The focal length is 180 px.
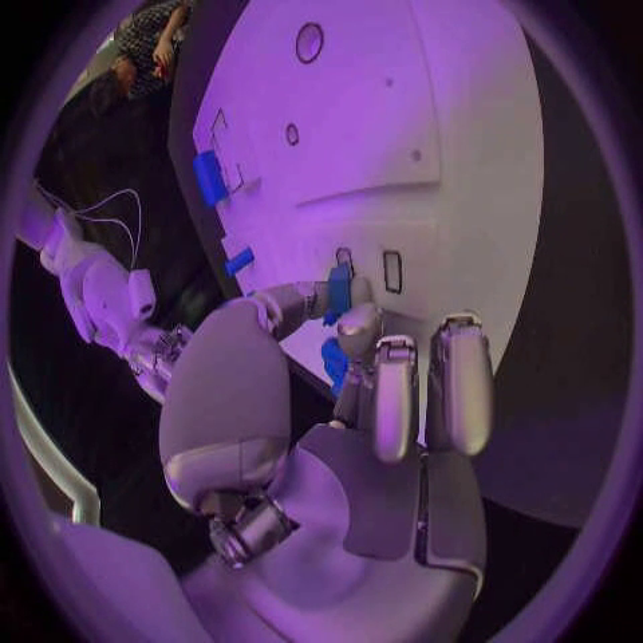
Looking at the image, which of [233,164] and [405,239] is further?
[233,164]

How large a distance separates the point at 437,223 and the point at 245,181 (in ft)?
0.541

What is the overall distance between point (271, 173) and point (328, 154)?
0.071 meters

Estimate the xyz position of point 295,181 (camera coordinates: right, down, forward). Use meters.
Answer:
(-0.023, -0.086, 0.123)

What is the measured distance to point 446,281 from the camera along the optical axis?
91 mm

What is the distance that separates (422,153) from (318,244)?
0.318 ft

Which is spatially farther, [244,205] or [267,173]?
[244,205]

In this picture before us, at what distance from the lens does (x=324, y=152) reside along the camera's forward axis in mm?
95

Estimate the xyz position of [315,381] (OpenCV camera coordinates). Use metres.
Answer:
(-0.020, 0.102, 0.373)

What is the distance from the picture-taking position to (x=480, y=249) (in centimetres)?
7.0

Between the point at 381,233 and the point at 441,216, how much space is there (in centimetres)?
3.7

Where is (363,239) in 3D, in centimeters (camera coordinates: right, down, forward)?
(2.6, -4.3, 11.3)

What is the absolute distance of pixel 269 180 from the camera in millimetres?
144

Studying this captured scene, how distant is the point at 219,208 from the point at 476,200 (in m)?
0.342

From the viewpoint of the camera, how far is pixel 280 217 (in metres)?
0.162

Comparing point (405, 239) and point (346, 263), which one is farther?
point (346, 263)

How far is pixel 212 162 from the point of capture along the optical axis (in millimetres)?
176

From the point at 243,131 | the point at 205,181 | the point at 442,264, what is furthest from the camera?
the point at 205,181

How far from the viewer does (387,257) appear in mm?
107

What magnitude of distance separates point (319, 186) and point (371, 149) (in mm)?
44

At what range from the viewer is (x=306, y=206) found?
0.443 feet

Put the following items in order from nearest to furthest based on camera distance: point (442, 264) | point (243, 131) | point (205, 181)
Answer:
1. point (442, 264)
2. point (243, 131)
3. point (205, 181)

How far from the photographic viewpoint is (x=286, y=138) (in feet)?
0.346
